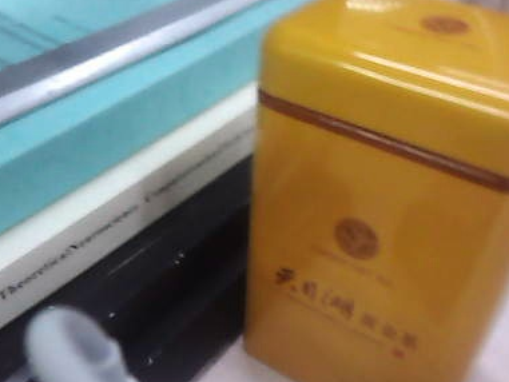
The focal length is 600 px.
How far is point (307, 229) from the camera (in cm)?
18.5
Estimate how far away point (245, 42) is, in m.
0.252
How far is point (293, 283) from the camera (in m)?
0.203
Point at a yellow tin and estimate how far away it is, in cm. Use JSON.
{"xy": [422, 119], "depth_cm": 14.2}
